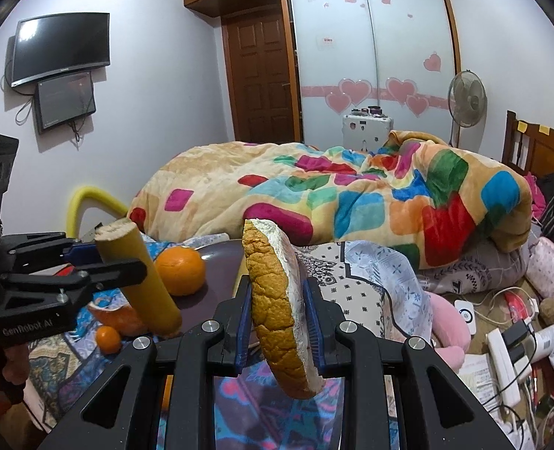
Quick one: depth of the orange @ (179,266) in cm?
24.0 centimetres.
what depth is the netted melon slice @ (276,304) at
I need it in cm.
9.8 centimetres.
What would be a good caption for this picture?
Black robot grippers handle rough, tan objects above a cluttered table in a lived-in room.
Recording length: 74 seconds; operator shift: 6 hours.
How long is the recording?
74 seconds
How far away does the plate @ (216,257) sit from the point where this was shot in cm?
32.3 centimetres.
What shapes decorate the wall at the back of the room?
Pink hearts
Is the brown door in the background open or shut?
It looks shut
